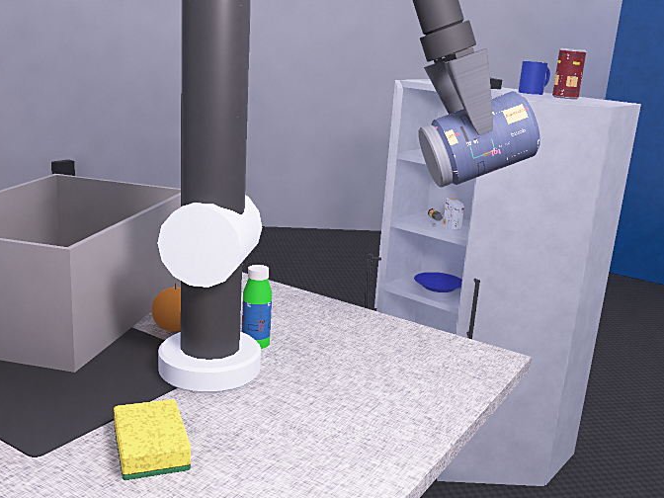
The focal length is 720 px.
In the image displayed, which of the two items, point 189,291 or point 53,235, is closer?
point 189,291

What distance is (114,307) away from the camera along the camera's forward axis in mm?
1040

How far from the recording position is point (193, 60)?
83.2cm

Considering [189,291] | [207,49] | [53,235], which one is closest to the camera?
[207,49]

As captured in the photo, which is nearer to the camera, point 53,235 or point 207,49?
point 207,49

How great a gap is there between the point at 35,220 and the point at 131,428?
60.5 cm

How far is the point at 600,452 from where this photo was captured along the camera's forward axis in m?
2.139

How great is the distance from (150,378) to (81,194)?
1.607 ft

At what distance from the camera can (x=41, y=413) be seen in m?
0.855

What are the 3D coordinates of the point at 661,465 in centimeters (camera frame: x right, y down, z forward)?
(97.5, 64.2, 208.7)

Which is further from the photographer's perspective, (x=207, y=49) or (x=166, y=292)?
(x=166, y=292)

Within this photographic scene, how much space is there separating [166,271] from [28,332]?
28.8 centimetres

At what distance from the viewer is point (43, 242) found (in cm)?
129.0

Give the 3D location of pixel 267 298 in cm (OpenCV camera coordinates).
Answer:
(-9.4, 7.3, 104.7)

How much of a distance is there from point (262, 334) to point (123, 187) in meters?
0.419

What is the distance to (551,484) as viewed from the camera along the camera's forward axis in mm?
1966

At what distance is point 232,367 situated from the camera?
3.038 feet

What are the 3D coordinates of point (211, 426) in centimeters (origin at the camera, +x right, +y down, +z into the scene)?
(-14.3, 21.1, 85.5)

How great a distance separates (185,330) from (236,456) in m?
0.207

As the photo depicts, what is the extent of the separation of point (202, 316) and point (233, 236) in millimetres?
125

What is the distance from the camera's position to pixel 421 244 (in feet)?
7.577

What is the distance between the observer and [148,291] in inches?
45.14

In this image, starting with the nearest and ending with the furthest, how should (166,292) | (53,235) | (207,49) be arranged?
(207,49)
(166,292)
(53,235)
